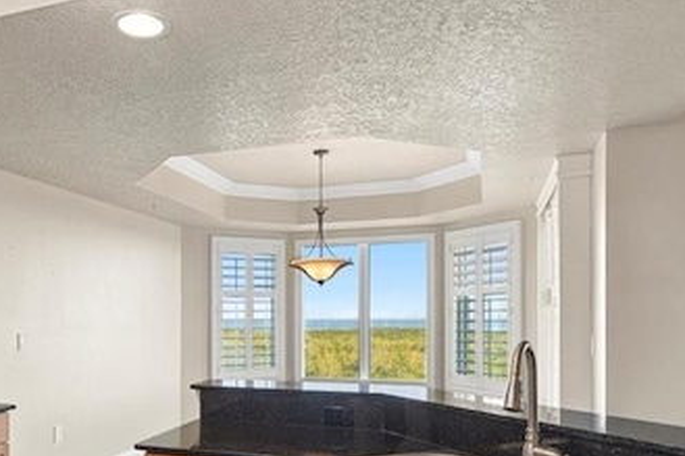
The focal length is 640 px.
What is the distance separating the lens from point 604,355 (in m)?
3.44

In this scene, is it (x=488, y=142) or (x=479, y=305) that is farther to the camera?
(x=479, y=305)

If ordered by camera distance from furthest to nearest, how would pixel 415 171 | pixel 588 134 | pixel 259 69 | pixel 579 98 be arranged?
pixel 415 171, pixel 588 134, pixel 579 98, pixel 259 69

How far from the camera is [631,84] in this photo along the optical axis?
2913 millimetres

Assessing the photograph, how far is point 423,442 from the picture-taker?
2.44 metres

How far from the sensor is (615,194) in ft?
11.5

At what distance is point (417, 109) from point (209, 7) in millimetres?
1398

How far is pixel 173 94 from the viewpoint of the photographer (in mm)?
2736

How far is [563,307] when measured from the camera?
153 inches

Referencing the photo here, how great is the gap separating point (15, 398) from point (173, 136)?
83.0 inches

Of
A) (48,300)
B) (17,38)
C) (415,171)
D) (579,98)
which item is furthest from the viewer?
(415,171)

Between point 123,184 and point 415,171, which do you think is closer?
point 123,184

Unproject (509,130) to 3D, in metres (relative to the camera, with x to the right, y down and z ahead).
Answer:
(0.81, -0.48, 3.55)

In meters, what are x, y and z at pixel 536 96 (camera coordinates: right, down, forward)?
(0.80, -0.55, 3.02)

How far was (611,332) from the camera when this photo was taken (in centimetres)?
341

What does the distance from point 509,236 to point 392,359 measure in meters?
1.77

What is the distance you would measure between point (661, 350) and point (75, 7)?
9.94ft

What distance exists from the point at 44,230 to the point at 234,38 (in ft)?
9.31

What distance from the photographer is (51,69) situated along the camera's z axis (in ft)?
7.69

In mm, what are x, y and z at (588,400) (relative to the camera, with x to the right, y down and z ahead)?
(1329, 976, 3797)

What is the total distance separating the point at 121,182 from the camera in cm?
432

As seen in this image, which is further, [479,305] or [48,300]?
[479,305]

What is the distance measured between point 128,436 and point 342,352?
2.56 m
